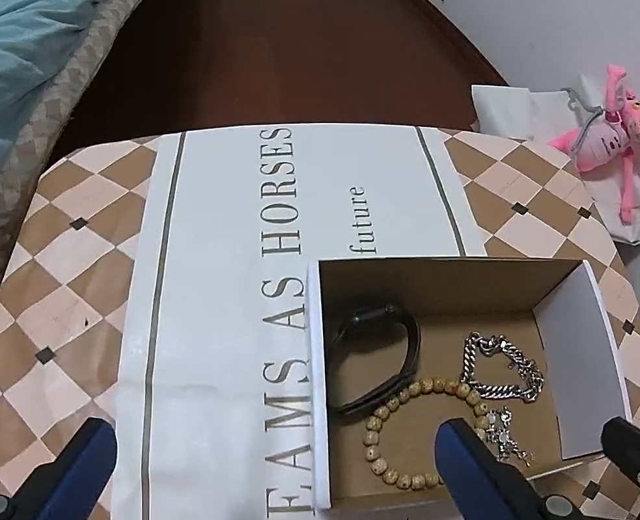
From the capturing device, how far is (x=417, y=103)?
115.9 cm

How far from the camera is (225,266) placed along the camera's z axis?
0.277 meters

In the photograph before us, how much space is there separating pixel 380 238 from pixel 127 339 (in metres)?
0.195

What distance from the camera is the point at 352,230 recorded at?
30.0 centimetres

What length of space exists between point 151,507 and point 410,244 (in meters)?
0.253

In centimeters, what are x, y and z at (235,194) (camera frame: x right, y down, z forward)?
(-6.7, -5.4, 31.4)

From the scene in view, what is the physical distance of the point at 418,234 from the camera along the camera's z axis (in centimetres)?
30.2

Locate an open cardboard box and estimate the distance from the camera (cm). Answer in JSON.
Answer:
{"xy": [314, 385], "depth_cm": 16.6}

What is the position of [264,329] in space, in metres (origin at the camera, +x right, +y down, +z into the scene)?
(-0.036, 0.045, 0.253)

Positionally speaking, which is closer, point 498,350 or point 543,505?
point 543,505

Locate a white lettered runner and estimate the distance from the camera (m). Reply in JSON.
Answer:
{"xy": [219, 320], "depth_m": 0.254}

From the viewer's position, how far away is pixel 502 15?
3.418 feet

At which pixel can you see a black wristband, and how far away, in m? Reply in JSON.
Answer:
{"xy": [375, 353], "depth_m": 0.246}

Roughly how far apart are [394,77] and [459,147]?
1009mm

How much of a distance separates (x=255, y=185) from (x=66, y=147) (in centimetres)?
101.0

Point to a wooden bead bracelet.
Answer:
(407, 431)

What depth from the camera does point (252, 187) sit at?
1.044 feet

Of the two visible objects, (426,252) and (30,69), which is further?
(30,69)

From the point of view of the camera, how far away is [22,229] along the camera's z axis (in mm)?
288

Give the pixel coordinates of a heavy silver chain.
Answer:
(505, 366)

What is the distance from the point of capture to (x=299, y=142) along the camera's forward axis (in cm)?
35.1

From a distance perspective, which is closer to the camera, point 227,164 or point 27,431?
point 27,431
